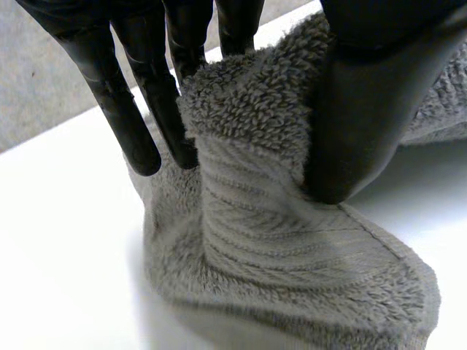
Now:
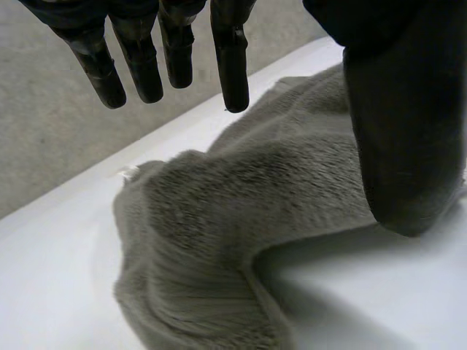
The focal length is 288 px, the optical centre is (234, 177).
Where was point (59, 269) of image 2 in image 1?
[58, 222]
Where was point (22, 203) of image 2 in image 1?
[10, 143]
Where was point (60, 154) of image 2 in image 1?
[53, 92]
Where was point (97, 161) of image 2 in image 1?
[95, 104]
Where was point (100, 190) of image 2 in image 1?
[101, 135]
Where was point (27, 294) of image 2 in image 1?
[20, 248]
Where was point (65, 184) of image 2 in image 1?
[59, 127]
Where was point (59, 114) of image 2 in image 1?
[52, 44]
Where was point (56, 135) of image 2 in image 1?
[49, 69]
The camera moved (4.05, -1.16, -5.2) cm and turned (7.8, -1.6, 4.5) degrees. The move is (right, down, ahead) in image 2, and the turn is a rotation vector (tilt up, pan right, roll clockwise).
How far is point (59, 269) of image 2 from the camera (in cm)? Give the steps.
Match in image 1: (58, 222)
Lens distortion: small
Corrected for the turn = (58, 222) rotated by (-7.8, 1.6, -4.5) degrees = (69, 276)
Disparity in x = 69 − 59 = 10 px
Pixels from centre = 69 − 234 = -165 px
Depth = (focal length × move right − pixels from centre × move ahead) ÷ disparity = (288 × 4.05 − (-165) × (-5.2)) ÷ 10 = (1166.4 − 858) ÷ 10 = 308.4 ÷ 10 = 30.8 cm
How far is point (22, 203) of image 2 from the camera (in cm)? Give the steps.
Match in image 1: (10, 143)
Lens distortion: small
Corrected for the turn = (10, 143) rotated by (-7.8, 1.6, -4.5) degrees = (23, 200)
Disparity in y = 200 − 203 = -3 px, too small to triangulate
Depth ≈ 61.4 cm
